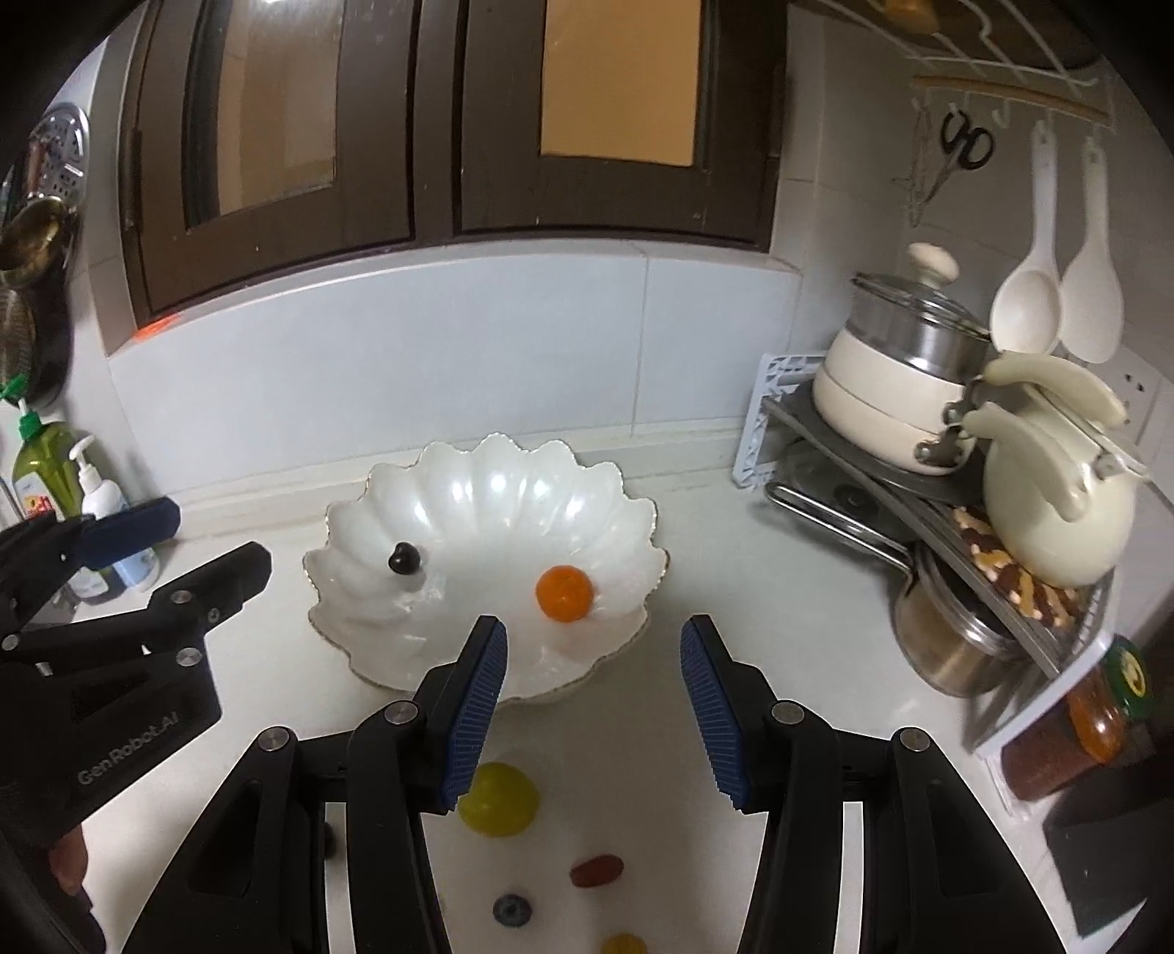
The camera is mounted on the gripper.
Query: Taking image rows numbered from the bottom, is the row of the small dark-red oblong fruit at pixel x=596, y=870 minus the row of the single dark berry positive or negative?
Options: positive | negative
Result: negative
Query: If a portrait-mode effect kept the foreground crisp and blurred the background, which of the small round orange fruit at pixel x=563, y=593 or the small dark-red oblong fruit at pixel x=596, y=870 would end up sharper?
Options: the small round orange fruit | the small dark-red oblong fruit
Result: the small dark-red oblong fruit
Query: When the single dark berry is dragged toward the photo's centre, which side of it trails, right or left?
Options: right | left
Result: left
Query: If a cloth is pulled across the picture starting from the right edge, which gets covered first: the single dark berry or the small dark-red oblong fruit at pixel x=596, y=870?
Options: the small dark-red oblong fruit | the single dark berry
Result: the small dark-red oblong fruit
